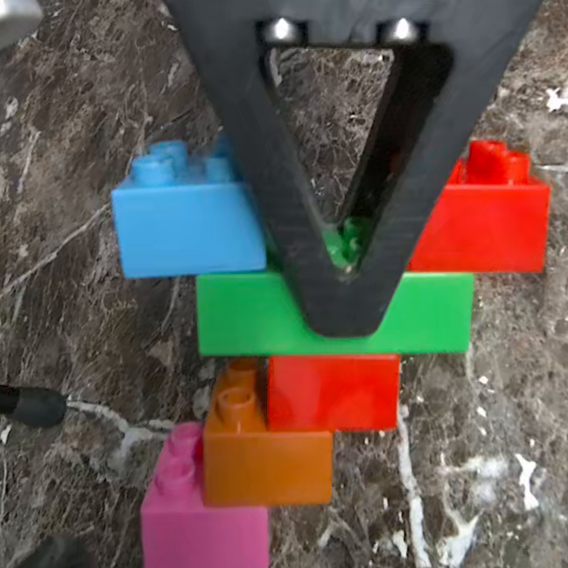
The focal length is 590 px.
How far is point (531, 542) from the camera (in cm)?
22.3
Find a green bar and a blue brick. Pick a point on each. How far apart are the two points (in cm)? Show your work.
Green bar: pixel (247, 309), depth ~ 13.3 cm
Blue brick: pixel (188, 225), depth ~ 12.7 cm
Offset in the image plane ~ 2.1 cm
Depth offset = 13.3 - 12.7 = 0.6 cm
Straight-line distance = sqrt(offset in the image plane**2 + depth offset**2) = sqrt(2.1**2 + 0.6**2) = 2.2 cm
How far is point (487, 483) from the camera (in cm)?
23.5
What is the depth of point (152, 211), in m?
0.126
